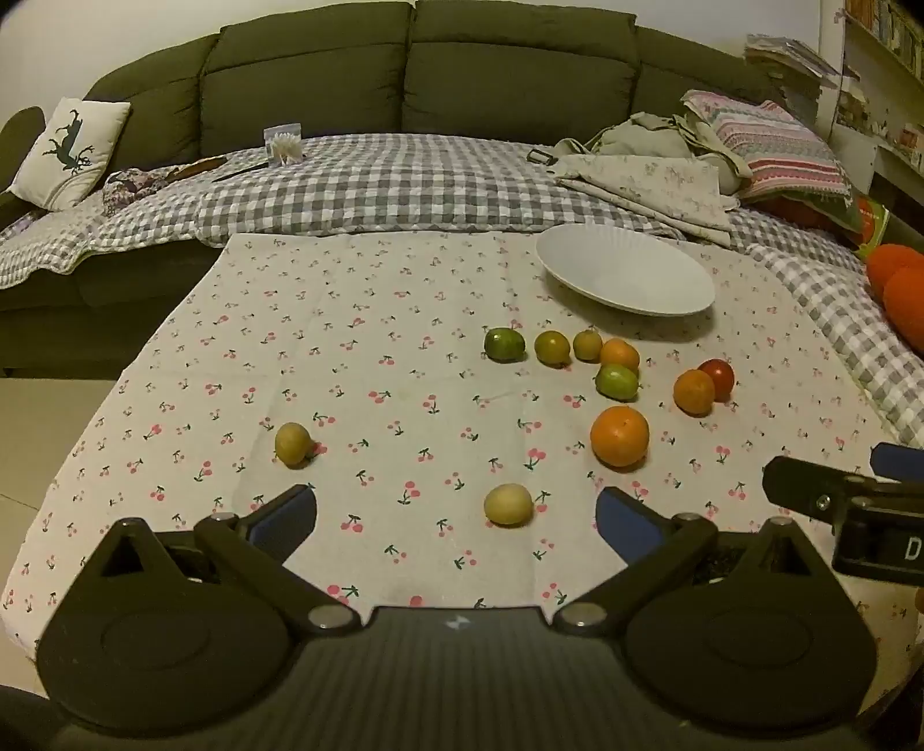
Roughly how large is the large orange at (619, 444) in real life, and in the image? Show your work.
Actual size ≈ 4.2 cm
Endpoints: (619, 405), (619, 467)
Apparent size = 467 - 405 = 62 px
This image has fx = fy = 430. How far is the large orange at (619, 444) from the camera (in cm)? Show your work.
Depth = focal length · actual size / apparent size = 430 · 4.2 / 62 = 29.1 cm
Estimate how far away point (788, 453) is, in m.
0.29
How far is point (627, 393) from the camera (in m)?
0.33
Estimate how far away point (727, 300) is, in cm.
46.3
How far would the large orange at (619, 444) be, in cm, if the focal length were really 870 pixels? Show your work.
Depth = focal length · actual size / apparent size = 870 · 4.2 / 62 = 58.9 cm
